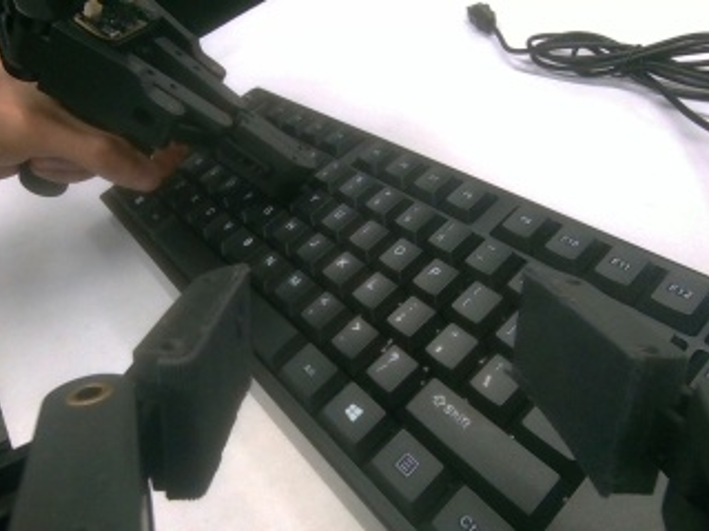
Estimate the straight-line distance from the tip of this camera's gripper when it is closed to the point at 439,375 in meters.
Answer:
0.062

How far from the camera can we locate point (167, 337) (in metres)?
0.072

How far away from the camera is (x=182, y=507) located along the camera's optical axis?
167mm

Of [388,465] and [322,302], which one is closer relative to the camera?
[388,465]

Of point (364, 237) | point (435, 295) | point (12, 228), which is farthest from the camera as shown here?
point (12, 228)

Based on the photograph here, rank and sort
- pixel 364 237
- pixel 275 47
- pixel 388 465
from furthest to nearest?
pixel 275 47 > pixel 364 237 > pixel 388 465

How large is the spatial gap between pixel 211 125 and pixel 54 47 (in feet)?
0.211

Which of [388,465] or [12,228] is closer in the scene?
[388,465]

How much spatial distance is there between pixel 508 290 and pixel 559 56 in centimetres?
18.5

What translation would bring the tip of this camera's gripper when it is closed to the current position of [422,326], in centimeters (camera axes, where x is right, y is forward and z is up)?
(1.8, 5.7, -1.5)

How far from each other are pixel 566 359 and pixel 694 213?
0.539 feet

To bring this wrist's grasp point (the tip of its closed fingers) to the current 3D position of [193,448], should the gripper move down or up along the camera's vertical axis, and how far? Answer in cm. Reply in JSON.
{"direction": "down", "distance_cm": 2.0}

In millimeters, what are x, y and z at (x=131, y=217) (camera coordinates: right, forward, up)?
(-126, 267, 27)

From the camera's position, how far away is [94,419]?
0.060 m

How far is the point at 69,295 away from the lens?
0.849 feet

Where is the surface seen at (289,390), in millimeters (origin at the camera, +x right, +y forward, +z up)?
(-23, 171, -45)

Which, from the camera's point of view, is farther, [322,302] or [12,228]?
[12,228]

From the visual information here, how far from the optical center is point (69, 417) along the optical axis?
2.37 inches

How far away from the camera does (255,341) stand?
18.6 centimetres

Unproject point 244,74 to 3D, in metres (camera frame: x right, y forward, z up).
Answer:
(-0.090, 0.391, 0.157)

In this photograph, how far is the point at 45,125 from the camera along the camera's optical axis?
0.688ft

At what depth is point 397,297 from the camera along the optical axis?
0.183 metres

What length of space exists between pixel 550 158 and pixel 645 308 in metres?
0.109

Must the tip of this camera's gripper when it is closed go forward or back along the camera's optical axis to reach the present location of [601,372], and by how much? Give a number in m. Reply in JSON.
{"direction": "back", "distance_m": 0.040}

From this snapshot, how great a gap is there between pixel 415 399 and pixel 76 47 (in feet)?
0.592

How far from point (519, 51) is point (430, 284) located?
199 mm

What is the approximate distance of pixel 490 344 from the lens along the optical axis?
0.532ft
